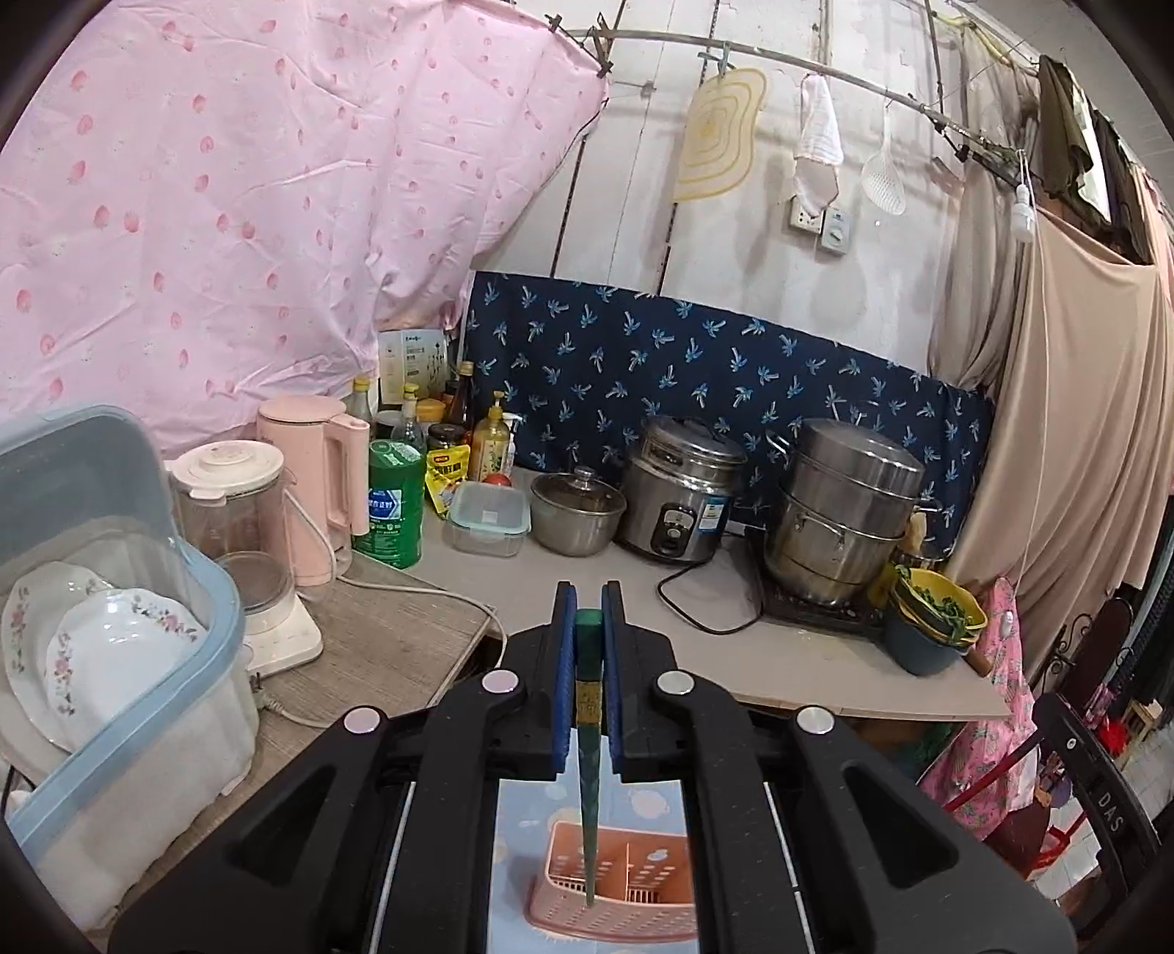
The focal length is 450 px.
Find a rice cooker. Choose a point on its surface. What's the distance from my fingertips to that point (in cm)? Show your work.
Where the fingertips would meet: pixel (588, 593), depth ≈ 13.1 cm
Rice cooker: pixel (682, 478), depth ≈ 83.3 cm
Ahead = object depth - fingertip depth = 83.3 - 13.1 = 70.2 cm
Right of the fingertips ≈ 17.6 cm
Down from the fingertips ≈ -3.0 cm
Distance = √(ahead² + right² + down²) = √(70.2² + 17.6² + (-3.0)²) = 72.4 cm
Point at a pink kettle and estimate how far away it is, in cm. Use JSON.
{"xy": [320, 439], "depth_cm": 48.9}
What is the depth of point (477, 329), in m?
1.116
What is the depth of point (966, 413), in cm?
88.0
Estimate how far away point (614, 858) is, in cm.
26.7
